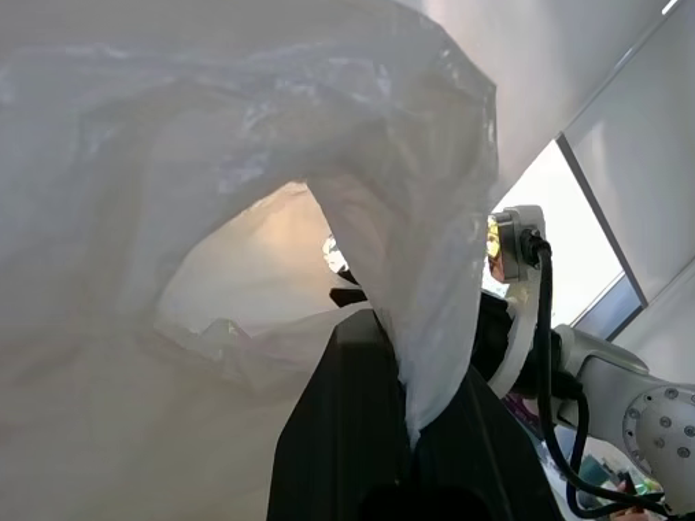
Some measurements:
the depth at pixel (428, 424), in cm? Return JSON.
Answer: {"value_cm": 6.5}
At what distance from the camera does pixel (362, 143) appear, in cm? Return JSON.
Answer: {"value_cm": 8.1}
Say the depth of pixel (366, 353). In cm, please. Return JSON.
Answer: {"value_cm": 7.1}
Work out how far pixel (417, 469) is from the camera's viewpoint. In cm, please. Return JSON.
Answer: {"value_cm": 6.0}
Please report the distance between the lens and pixel (495, 416). In cm, please. Return JSON.
Answer: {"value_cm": 6.5}
How far off is pixel (476, 398) from whoever took this picture, in cm? Return JSON.
Answer: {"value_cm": 6.7}
Distance of pixel (354, 403) from the lens, in cm? Return JSON.
Answer: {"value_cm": 6.4}
